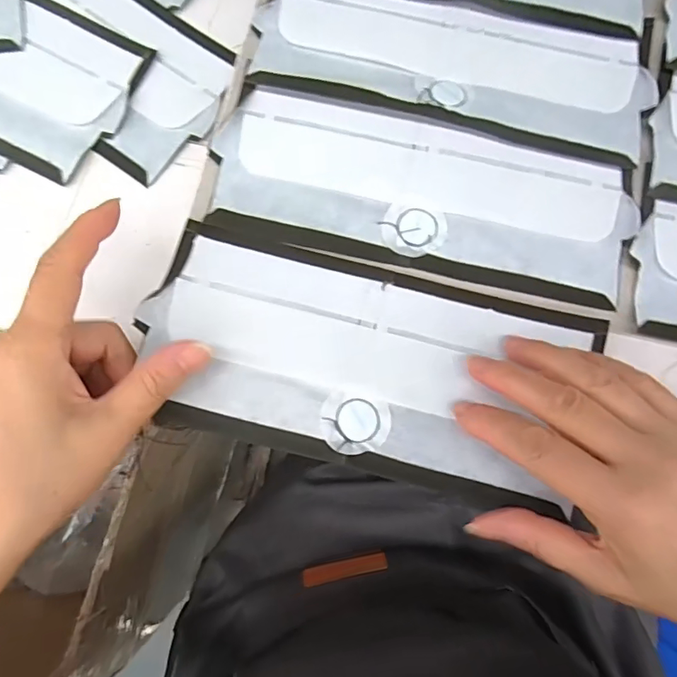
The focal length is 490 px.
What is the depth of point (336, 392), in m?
0.252
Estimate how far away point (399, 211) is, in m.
0.277
